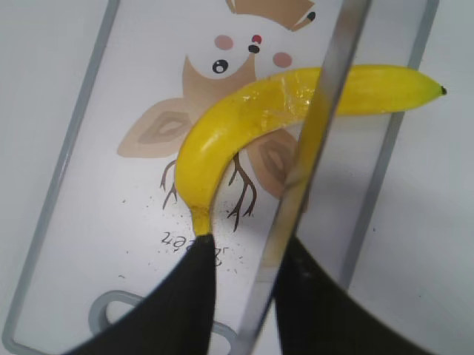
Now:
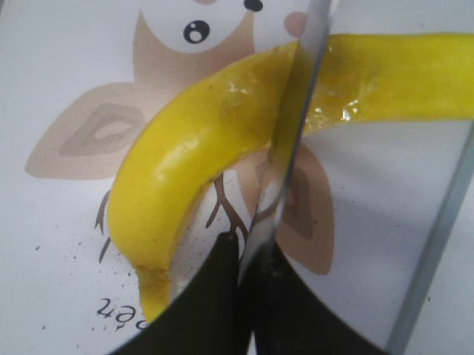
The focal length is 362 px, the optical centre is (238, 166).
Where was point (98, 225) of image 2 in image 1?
[162, 185]
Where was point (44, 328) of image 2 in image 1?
[127, 252]
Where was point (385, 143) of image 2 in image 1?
[337, 131]
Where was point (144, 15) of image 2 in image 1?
[189, 58]
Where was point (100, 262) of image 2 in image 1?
[163, 209]
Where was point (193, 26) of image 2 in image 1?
[218, 63]
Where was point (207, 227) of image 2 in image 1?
[229, 185]
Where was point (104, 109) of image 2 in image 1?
[165, 114]
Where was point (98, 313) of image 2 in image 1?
[162, 241]
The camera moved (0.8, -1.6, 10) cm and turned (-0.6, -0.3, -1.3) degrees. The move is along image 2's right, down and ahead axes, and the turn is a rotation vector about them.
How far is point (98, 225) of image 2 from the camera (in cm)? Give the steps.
In image 1: (162, 185)
Lens distortion: small
Corrected for the turn = (162, 185) rotated by (0.6, 0.3, 1.3) degrees = (164, 179)
Parallax in x = 164 − 98 = 66 px
Pixels from centre = 164 − 238 = -74 px
Depth = (focal length × move right − pixels from centre × move ahead) / parallax = (362 × 0.8 − (-74) × 10) / 66 = (289.6 − (-740)) / 66 = 1029.6 / 66 = 15.6 cm
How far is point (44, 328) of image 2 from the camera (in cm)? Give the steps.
In image 1: (127, 252)
Lens distortion: small
Corrected for the turn = (127, 252) rotated by (0.6, 0.3, 1.3) degrees = (127, 245)
Parallax in x = 127 − 44 = 83 px
Pixels from centre = 127 − 238 = -111 px
Depth = (focal length × move right − pixels from centre × move ahead) / parallax = (362 × 0.8 − (-111) × 10) / 83 = (289.6 − (-1110)) / 83 = 1399.6 / 83 = 16.9 cm
